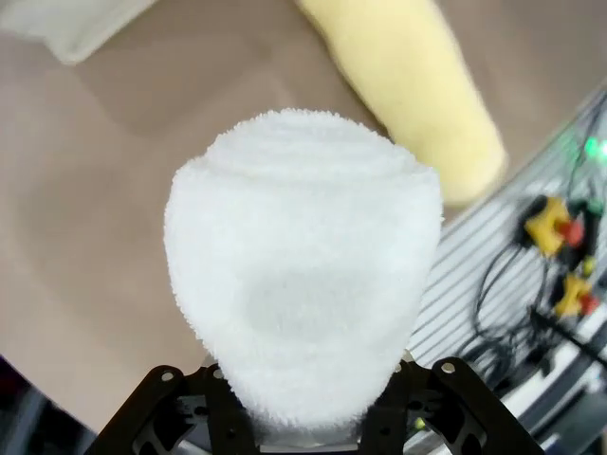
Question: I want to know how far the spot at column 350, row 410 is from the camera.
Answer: Roughly 0.085 m from the viewpoint.

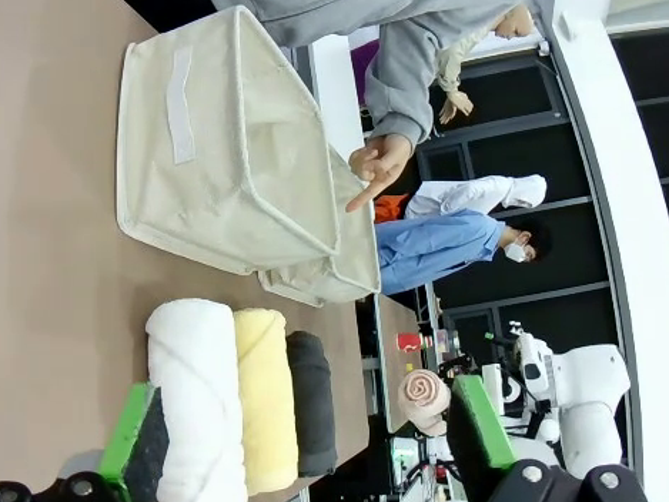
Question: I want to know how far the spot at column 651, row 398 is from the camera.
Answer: Roughly 3.167 m from the viewpoint.

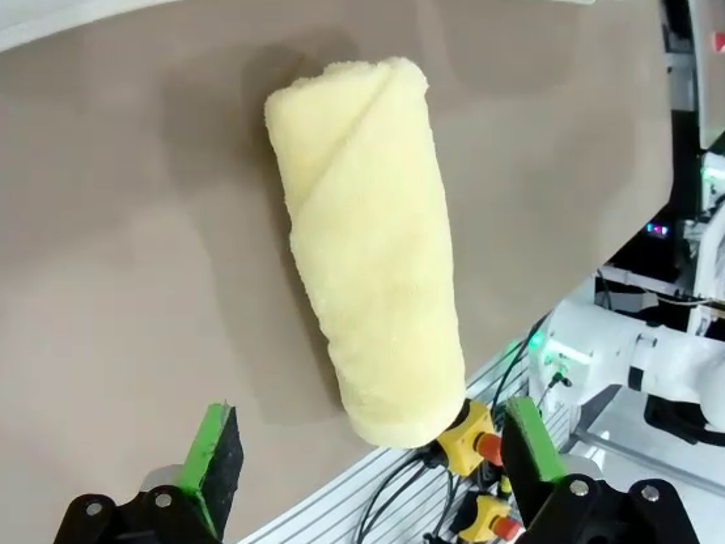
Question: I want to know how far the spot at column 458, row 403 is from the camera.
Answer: Roughly 0.275 m from the viewpoint.

